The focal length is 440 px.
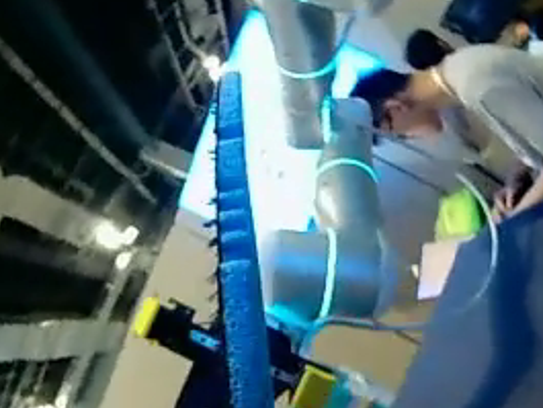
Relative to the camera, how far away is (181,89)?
7.02 meters

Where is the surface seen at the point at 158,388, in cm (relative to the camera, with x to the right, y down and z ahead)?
(-67.8, 107.4, 234.0)

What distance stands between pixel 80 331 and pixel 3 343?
5.444ft

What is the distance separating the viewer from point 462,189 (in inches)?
84.13

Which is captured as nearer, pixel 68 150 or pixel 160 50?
pixel 68 150

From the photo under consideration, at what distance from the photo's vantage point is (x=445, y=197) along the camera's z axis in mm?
2163

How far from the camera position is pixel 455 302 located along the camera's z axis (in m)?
0.87

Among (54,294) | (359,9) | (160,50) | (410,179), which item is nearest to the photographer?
(359,9)

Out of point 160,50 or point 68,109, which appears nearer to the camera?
point 68,109

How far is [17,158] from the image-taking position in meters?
4.50

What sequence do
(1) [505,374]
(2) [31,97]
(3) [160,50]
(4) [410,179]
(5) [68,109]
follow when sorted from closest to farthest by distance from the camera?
(1) [505,374], (4) [410,179], (2) [31,97], (5) [68,109], (3) [160,50]

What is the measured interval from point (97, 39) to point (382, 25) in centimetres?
395.4

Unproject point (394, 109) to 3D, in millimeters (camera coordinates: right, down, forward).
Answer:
(338, -273, 1164)

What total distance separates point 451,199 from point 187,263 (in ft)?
4.77

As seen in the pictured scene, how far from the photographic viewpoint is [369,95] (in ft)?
3.93

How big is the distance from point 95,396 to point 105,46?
5.77 meters

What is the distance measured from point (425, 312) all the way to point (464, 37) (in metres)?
1.72

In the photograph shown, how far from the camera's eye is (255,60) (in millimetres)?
1927

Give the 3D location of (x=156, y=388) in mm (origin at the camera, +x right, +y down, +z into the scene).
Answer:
(-692, 1075, 2341)

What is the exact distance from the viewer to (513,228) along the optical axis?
0.75 meters

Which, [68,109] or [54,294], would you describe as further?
[54,294]

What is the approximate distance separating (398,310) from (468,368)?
166.7 centimetres

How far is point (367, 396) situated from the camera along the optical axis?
160.2cm
